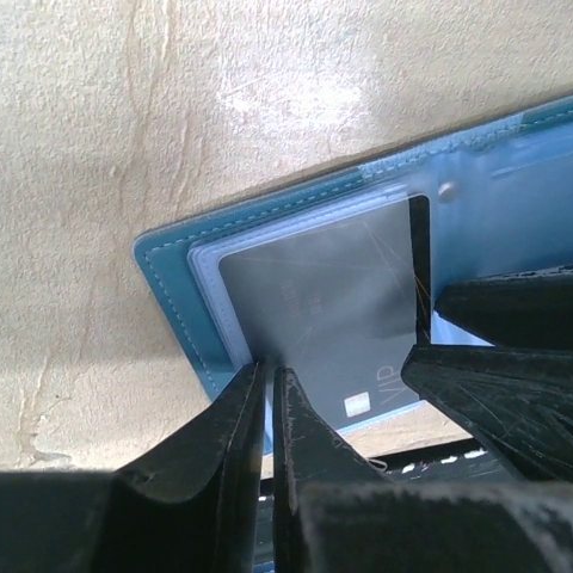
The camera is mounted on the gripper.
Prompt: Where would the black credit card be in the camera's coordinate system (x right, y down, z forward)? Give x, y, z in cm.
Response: [0.9, -0.1, 14.1]

